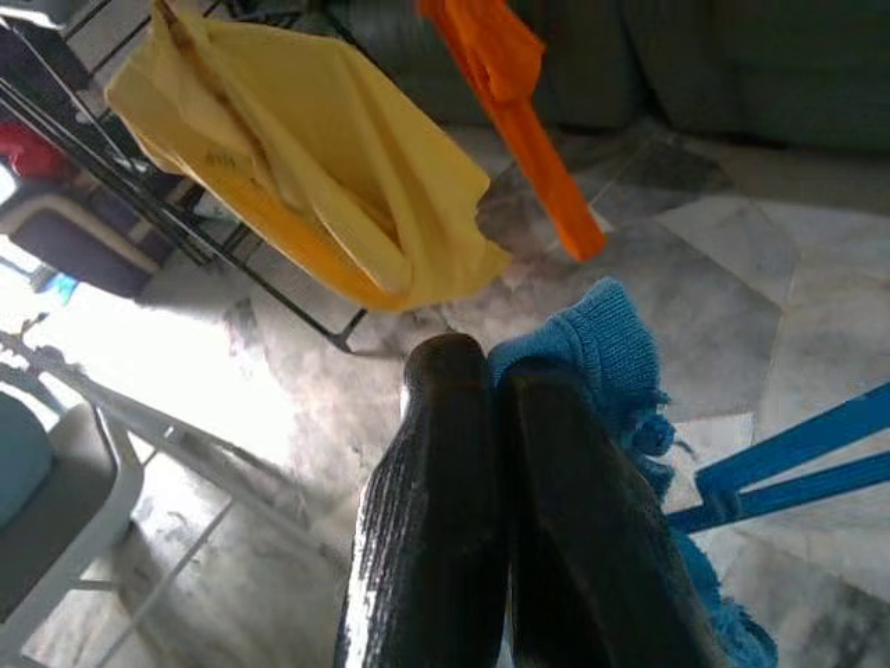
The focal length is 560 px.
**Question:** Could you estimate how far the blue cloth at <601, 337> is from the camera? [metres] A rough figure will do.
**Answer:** 0.09 metres

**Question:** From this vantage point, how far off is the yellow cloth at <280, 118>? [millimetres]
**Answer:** 693 millimetres

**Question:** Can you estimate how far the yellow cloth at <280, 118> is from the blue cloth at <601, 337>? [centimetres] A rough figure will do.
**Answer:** 70 centimetres

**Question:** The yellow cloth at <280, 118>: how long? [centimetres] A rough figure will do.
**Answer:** 53 centimetres

